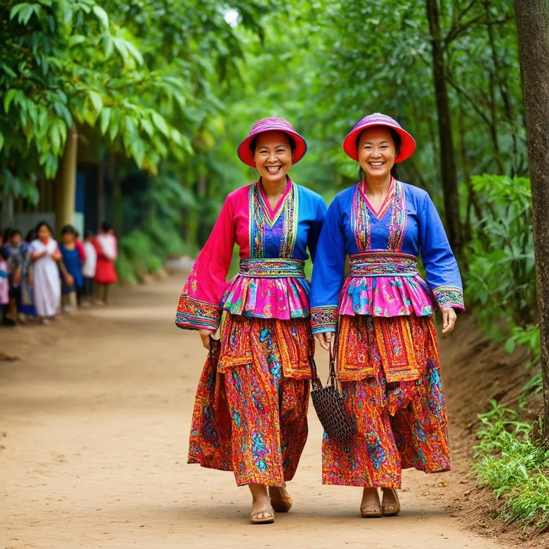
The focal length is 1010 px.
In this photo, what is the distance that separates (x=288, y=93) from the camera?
2955 centimetres

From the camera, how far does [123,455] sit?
7.45 metres

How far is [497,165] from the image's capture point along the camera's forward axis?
10516 mm

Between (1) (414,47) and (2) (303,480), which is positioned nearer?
(2) (303,480)

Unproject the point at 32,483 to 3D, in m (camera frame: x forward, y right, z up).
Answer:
(6.51, -1.56, -1.35)

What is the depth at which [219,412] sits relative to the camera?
5.65 meters

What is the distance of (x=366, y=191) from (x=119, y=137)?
1060cm

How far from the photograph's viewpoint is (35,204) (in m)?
15.5

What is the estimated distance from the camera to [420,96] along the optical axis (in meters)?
11.7

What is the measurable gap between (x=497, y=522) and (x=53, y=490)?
2.81 meters

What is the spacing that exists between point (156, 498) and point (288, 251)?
5.82 feet

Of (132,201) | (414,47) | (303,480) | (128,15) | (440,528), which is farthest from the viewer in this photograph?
(132,201)

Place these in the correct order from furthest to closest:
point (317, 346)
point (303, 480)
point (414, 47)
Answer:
1. point (317, 346)
2. point (414, 47)
3. point (303, 480)

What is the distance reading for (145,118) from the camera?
31.1 ft

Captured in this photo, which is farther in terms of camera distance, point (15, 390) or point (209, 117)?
point (209, 117)

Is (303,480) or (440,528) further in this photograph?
(303,480)

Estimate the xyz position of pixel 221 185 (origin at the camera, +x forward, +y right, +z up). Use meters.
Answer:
(34.47, -1.83, 3.06)

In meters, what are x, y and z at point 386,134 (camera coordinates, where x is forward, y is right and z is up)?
(5.50, 0.61, 0.77)

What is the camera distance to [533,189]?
18.0 ft

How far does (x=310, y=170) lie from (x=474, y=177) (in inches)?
690

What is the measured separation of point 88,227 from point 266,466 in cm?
2129

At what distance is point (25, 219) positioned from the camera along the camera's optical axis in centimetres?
1834

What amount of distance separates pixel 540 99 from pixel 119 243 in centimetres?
2441
